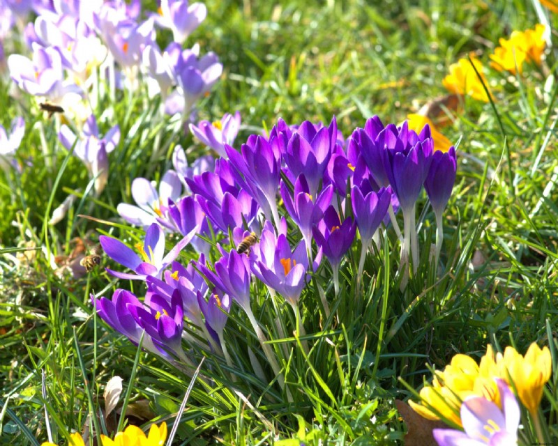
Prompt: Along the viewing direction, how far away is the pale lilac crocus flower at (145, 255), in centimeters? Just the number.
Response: 60

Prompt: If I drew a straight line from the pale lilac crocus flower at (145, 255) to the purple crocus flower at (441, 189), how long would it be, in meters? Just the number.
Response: 0.18

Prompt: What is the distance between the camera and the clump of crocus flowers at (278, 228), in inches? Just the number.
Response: 23

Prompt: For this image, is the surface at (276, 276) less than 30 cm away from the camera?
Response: nope

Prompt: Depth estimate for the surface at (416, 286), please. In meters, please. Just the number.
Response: 0.59

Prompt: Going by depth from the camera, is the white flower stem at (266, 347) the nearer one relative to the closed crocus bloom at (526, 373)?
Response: nope

